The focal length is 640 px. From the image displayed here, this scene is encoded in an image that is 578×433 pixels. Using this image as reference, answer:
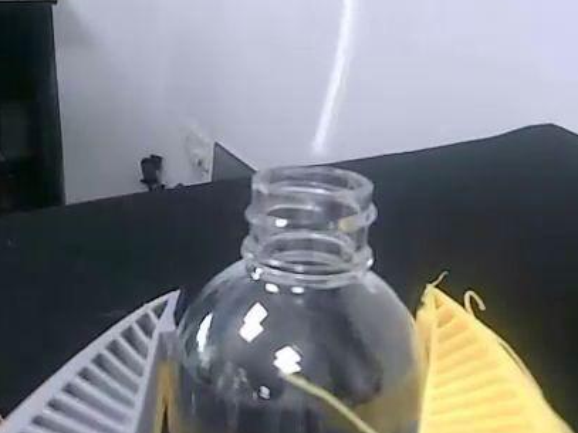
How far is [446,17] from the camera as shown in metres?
0.93

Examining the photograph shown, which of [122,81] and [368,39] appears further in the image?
[122,81]

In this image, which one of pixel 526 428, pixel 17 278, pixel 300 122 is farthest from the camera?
pixel 300 122

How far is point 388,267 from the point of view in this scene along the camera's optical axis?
1.693ft

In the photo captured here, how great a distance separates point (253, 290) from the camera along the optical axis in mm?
112

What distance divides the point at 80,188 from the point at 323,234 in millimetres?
1847

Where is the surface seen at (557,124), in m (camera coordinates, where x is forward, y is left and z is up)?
(0.830, -0.340, 0.117)

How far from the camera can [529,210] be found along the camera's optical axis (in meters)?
0.65

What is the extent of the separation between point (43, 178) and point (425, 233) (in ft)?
4.25

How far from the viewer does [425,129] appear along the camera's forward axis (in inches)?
39.90

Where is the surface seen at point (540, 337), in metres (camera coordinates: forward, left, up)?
(0.446, -0.170, -0.082)

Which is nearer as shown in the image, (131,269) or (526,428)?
(526,428)

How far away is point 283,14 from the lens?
1251 millimetres

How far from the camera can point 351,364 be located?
104 millimetres

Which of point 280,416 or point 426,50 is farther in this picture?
point 426,50

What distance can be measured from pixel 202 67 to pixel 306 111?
16.36 inches

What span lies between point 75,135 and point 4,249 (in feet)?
4.50

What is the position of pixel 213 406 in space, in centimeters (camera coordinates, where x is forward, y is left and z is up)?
(10.7, 1.2, -3.1)

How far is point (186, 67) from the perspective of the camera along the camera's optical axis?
63.85 inches

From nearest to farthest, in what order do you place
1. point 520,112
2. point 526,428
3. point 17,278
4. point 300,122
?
point 526,428 → point 17,278 → point 520,112 → point 300,122

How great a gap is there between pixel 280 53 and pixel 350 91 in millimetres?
222

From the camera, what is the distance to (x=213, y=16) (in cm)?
146.0

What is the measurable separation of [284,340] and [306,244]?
0.02m
